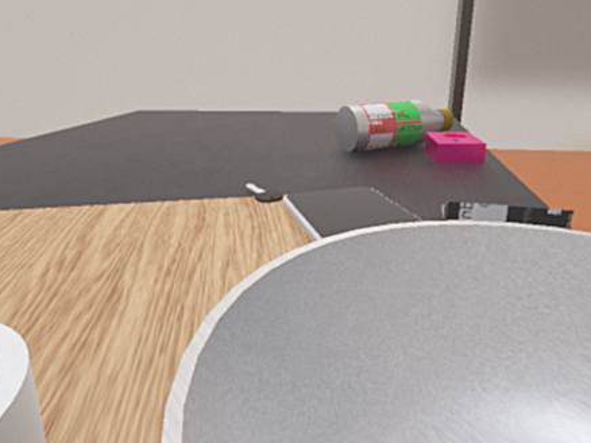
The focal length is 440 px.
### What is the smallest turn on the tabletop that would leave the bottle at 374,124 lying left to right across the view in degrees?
23

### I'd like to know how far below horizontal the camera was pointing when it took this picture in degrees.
21

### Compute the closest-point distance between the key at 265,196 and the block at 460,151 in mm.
198

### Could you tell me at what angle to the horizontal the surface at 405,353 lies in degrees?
49

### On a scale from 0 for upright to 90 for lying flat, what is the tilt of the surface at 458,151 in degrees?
0

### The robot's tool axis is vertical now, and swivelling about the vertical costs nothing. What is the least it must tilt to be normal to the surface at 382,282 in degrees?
70

